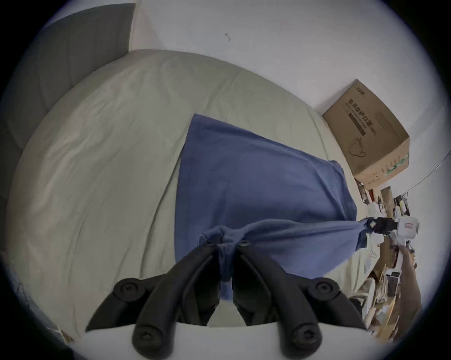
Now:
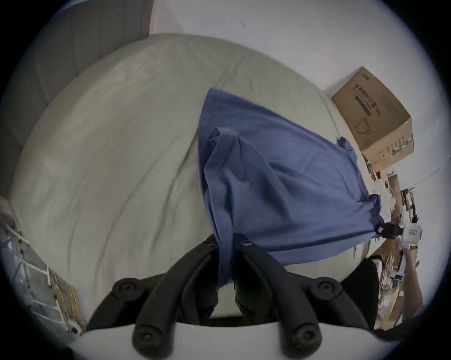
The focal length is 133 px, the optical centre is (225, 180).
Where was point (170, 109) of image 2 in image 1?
[108, 201]
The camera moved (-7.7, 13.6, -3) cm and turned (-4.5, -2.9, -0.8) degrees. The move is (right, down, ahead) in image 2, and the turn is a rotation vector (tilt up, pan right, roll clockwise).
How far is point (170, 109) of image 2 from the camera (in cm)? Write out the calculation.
Same point in image 1: (108, 201)
Lens distortion: too large to triangulate
Depth by eye ≈ 19.0 cm
